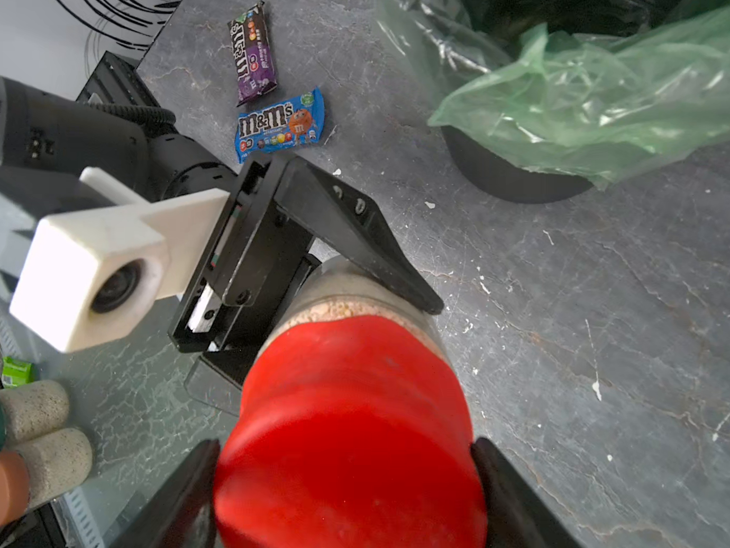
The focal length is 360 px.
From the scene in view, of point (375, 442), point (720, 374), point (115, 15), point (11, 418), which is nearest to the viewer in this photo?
point (375, 442)

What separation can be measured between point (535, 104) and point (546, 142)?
30 mm

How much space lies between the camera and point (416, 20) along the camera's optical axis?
0.14m

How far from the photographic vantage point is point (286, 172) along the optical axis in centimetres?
14.4

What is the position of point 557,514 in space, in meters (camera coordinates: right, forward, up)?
(0.176, 0.350, -0.206)

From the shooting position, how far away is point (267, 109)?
0.43m

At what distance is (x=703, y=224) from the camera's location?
317mm

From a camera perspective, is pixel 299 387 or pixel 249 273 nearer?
pixel 299 387

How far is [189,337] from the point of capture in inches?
6.87

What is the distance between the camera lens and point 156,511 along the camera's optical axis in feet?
0.22

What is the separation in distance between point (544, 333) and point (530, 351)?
21 mm

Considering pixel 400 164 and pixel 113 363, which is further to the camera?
pixel 113 363

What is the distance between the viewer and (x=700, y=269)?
318 millimetres

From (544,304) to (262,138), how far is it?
36.1 cm

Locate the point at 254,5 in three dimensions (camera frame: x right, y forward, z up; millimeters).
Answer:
(-145, 438, 326)

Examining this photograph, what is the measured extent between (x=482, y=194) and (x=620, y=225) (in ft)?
0.40

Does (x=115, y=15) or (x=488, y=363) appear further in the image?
(x=115, y=15)

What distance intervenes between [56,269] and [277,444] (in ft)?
0.23

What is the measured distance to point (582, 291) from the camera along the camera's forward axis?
0.34 m

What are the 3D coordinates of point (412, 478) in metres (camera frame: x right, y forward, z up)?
(0.009, 0.075, -0.039)

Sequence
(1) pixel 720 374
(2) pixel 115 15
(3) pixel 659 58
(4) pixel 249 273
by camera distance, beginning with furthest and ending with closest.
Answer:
1. (2) pixel 115 15
2. (1) pixel 720 374
3. (4) pixel 249 273
4. (3) pixel 659 58

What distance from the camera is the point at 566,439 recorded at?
348 millimetres

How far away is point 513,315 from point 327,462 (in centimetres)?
32.5
